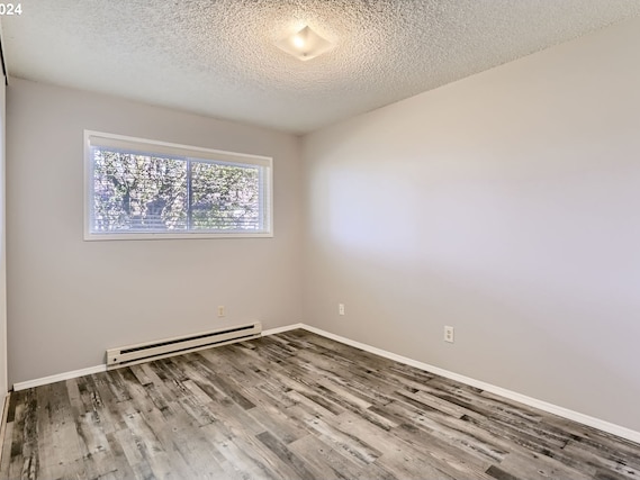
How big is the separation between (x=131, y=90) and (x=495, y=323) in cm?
342

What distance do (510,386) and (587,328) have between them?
686mm

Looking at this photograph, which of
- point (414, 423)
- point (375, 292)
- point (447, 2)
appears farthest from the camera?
point (375, 292)

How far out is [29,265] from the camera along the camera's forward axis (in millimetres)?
2836

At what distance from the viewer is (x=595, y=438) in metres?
2.00

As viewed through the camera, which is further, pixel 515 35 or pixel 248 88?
pixel 248 88

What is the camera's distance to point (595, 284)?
2.12m

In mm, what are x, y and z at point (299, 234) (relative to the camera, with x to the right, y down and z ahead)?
(-247, -71, 4490)

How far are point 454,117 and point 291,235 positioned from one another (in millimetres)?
2330

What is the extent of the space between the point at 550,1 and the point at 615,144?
88 centimetres

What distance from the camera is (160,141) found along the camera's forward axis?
344 cm

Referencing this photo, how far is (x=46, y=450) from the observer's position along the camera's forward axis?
2016mm

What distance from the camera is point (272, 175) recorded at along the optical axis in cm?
425

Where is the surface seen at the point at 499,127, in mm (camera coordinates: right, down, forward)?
(1307, -816, 2560)

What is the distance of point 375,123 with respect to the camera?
11.5 ft

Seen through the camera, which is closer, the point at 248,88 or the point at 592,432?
the point at 592,432

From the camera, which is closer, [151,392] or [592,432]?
[592,432]

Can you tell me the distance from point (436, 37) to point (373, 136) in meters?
1.36

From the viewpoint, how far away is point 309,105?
3342 millimetres

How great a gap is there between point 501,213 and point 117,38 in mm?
2765

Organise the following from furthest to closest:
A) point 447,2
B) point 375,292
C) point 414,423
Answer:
point 375,292 → point 414,423 → point 447,2

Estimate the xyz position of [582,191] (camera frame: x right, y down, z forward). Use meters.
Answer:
(1.62, -0.30, 2.17)

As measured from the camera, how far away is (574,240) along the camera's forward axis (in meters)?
2.20
